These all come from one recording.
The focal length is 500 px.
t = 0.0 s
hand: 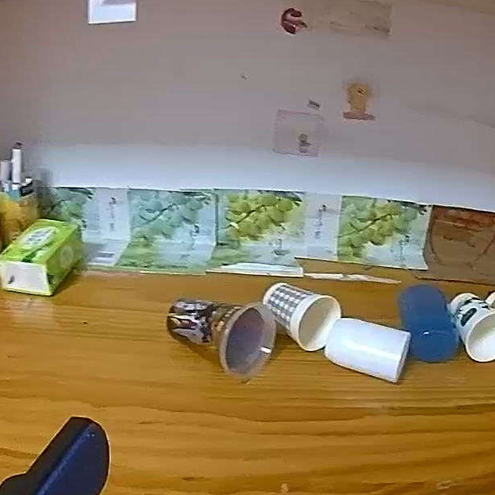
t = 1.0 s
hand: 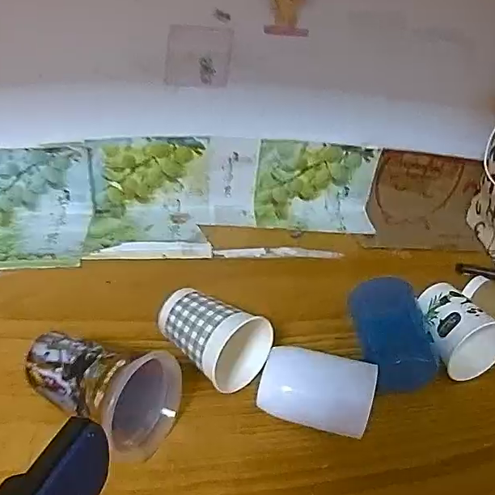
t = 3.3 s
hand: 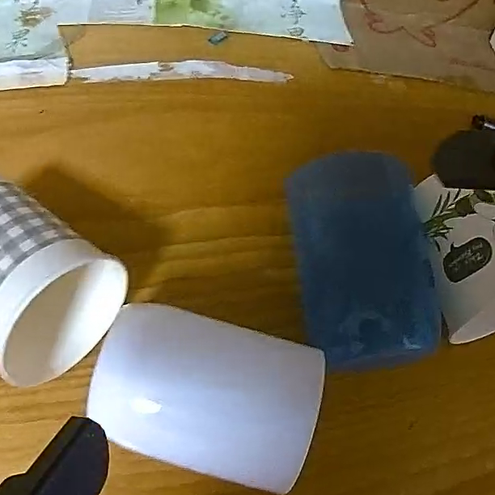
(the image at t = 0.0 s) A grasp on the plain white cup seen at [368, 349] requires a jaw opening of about 5.9cm.
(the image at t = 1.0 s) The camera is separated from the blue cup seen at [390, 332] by 43.9cm.
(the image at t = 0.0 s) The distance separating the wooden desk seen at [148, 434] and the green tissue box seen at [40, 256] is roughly 33.7cm.
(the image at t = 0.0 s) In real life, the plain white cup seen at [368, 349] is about 9.4cm long.
